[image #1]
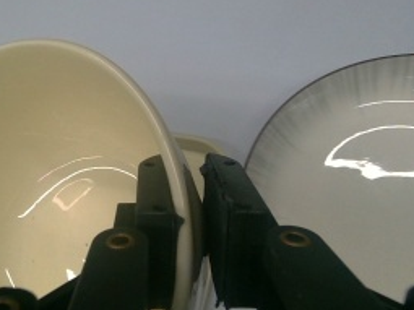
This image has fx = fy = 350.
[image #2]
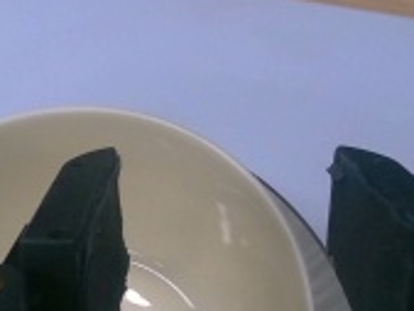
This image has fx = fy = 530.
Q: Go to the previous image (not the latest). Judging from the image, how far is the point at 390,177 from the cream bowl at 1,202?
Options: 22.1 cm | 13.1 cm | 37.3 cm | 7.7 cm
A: 22.1 cm
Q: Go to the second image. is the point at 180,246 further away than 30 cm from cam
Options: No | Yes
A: No
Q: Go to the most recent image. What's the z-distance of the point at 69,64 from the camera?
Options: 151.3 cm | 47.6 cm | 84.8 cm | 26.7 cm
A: 26.7 cm
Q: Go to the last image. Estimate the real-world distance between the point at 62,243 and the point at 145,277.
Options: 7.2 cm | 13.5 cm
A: 13.5 cm
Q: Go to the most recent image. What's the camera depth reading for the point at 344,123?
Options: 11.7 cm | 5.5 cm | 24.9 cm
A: 24.9 cm
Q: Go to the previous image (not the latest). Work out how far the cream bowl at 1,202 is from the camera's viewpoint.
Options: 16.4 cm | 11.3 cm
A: 16.4 cm
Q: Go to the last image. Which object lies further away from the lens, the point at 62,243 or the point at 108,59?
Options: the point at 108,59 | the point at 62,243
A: the point at 108,59
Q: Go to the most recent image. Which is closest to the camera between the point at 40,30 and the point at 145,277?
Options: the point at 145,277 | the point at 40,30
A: the point at 145,277
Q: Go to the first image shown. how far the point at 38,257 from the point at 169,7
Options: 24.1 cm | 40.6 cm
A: 24.1 cm
